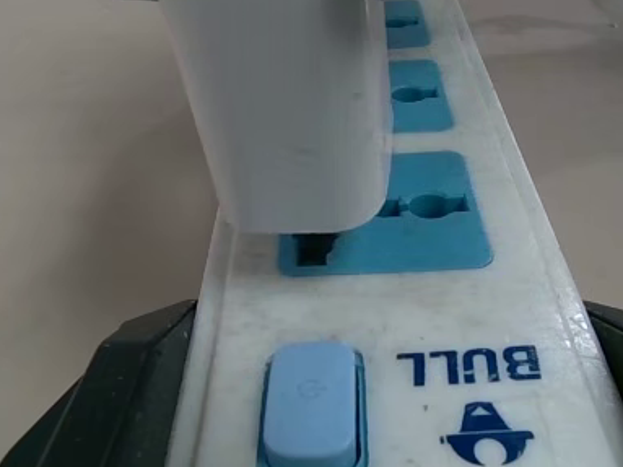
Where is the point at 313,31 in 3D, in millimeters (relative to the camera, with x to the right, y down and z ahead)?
(0, -20, 66)

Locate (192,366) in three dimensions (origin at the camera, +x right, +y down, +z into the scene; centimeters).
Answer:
(-1.5, 1.7, 8.3)

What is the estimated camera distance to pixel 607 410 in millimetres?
72

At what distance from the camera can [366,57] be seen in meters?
0.070

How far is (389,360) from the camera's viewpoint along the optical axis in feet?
0.265

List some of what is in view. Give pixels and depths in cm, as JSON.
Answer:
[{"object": "charger", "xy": [272, 62], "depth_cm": 6.8}, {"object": "blue socket", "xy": [425, 218], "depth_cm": 10.4}]

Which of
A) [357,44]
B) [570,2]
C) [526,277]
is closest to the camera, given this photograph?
[357,44]

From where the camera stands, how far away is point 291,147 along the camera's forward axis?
0.245 ft

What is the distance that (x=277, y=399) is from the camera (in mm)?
73

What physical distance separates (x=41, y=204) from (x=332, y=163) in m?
0.111

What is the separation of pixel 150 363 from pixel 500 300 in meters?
0.047

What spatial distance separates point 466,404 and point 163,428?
0.036 metres

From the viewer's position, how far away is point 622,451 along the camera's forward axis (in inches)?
2.68

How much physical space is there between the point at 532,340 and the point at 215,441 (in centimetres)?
4.2

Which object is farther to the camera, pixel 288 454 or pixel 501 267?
pixel 501 267

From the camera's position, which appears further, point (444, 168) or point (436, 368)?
point (444, 168)

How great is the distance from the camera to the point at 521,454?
0.069 metres

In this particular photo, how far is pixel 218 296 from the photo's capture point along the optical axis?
0.094m
